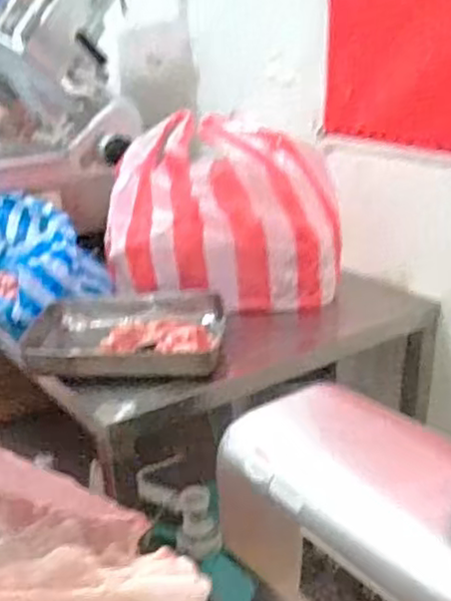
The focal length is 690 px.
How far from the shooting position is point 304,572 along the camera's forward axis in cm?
52.4

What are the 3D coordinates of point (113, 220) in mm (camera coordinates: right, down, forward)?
(-196, -136, 1228)

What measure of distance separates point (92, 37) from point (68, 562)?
1.461 m

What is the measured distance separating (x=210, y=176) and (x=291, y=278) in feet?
0.707

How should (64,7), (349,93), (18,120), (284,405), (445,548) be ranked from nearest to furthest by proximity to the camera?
1. (445,548)
2. (284,405)
3. (349,93)
4. (64,7)
5. (18,120)

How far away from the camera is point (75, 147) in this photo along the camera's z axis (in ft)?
5.214

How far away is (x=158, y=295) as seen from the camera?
121.1 centimetres

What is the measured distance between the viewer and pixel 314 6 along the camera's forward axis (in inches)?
61.63

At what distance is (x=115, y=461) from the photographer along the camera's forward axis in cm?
88.8

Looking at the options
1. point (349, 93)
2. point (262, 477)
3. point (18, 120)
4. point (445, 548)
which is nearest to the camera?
point (445, 548)

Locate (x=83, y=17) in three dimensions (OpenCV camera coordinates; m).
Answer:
(-0.315, -0.617, 1.617)

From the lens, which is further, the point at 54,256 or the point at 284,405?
the point at 54,256

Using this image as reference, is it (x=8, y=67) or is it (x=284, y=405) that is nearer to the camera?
(x=284, y=405)

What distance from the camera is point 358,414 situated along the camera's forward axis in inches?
24.81

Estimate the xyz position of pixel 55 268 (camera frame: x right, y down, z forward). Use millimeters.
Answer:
(-297, -53, 1214)

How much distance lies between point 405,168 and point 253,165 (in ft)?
0.954

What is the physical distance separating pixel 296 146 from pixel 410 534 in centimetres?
79.7

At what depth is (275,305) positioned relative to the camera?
3.965 feet

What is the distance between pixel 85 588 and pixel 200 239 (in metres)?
0.928

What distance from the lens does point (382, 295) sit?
1.286 meters

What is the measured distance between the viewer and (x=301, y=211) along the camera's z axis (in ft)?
3.787

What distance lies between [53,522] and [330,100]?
1.204 metres

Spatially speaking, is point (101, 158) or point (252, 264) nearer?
point (252, 264)
